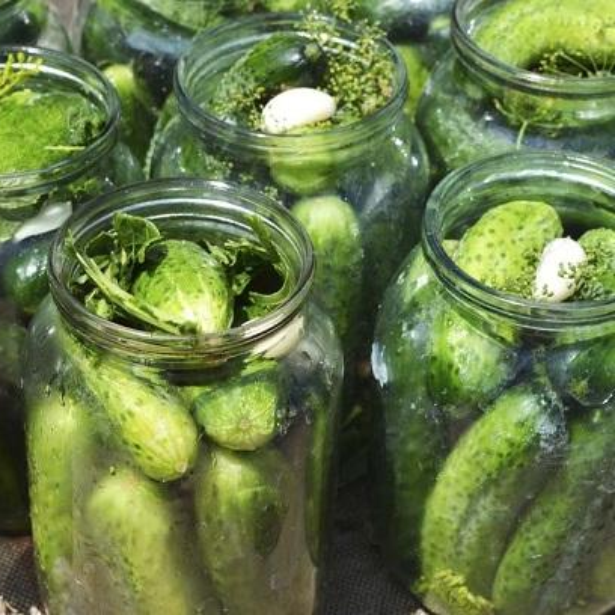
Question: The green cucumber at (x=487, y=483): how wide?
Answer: 3cm.

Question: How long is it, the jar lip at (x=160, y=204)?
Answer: 9cm.

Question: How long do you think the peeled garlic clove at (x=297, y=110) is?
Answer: 3cm.

